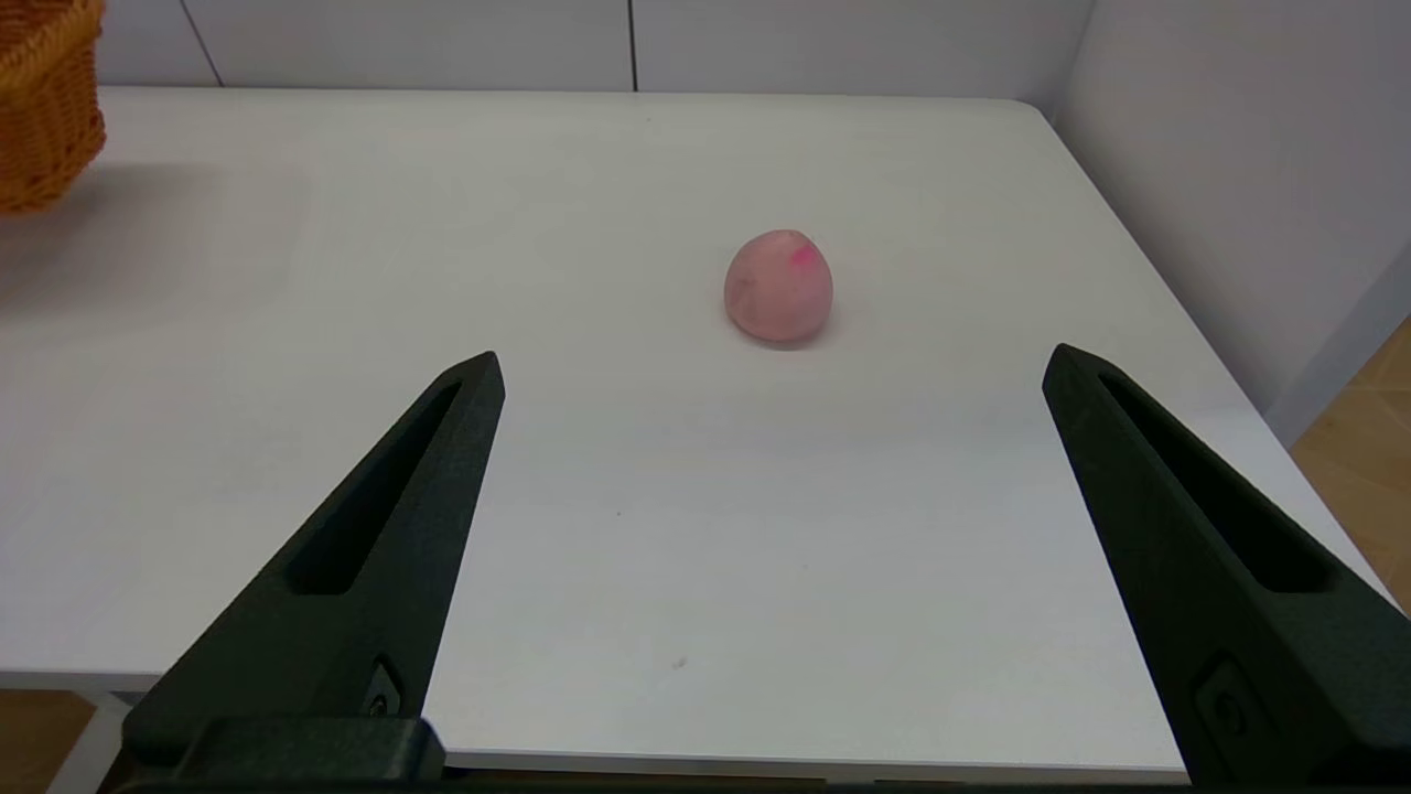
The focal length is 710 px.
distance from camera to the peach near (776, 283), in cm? About 37.1 centimeters.
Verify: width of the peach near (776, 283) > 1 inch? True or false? True
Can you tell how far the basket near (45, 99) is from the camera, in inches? Depth: 16.7 inches.
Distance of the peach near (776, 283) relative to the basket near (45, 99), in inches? 17.7 inches or so.
